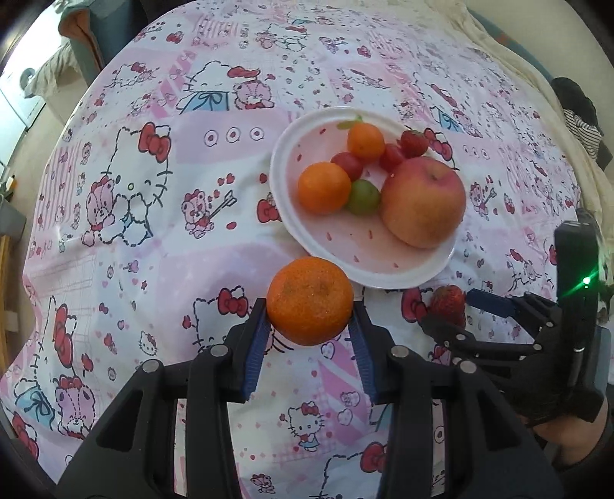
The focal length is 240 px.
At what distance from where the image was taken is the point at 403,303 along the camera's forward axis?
0.626ft

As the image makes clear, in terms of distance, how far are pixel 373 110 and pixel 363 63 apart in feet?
0.45

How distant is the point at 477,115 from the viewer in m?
0.30

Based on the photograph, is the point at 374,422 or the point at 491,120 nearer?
the point at 374,422

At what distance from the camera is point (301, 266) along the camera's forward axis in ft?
0.36

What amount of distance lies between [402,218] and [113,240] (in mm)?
241

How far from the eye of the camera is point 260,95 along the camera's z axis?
8.61 inches

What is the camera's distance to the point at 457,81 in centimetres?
33.4

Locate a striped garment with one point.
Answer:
(585, 130)

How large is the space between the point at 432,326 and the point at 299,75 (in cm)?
32.2

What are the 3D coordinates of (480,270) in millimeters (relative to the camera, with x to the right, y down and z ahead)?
(187, 26, 207)

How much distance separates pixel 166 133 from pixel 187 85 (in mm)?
93

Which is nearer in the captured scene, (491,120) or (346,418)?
(346,418)

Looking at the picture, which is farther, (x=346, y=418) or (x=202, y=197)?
(x=202, y=197)

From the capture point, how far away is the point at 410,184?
16.7 centimetres

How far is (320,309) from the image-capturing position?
9.9cm

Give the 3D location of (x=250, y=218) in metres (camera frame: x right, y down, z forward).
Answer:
(-0.049, -0.023, 0.193)

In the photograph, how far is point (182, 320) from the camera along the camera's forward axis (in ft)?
0.46
